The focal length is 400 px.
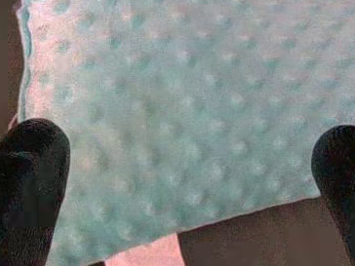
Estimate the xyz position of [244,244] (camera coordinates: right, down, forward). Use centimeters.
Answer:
(4.7, 7.8, 28.1)

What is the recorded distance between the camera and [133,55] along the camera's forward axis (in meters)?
0.214

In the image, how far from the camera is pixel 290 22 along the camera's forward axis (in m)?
0.254

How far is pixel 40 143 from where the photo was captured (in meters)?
0.086

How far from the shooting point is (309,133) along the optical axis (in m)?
0.247

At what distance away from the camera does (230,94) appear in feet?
0.742

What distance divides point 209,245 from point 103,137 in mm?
116

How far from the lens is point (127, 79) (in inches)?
8.27

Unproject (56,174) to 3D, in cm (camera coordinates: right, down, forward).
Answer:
(-2.8, 1.0, 9.1)

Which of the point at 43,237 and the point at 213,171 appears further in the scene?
the point at 213,171

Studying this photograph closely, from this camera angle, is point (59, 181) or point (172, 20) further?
point (172, 20)

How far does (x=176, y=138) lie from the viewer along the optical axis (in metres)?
0.214

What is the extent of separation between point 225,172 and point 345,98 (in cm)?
9.7

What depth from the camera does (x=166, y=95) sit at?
8.41 inches

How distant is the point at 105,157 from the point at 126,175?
0.58 inches

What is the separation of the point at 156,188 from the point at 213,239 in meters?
0.081

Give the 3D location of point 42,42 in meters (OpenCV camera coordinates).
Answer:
(-0.078, -0.052, 0.223)

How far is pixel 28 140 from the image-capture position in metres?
0.087

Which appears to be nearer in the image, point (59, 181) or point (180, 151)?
point (59, 181)

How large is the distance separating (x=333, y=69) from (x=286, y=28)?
0.134 feet

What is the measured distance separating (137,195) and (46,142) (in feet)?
0.423
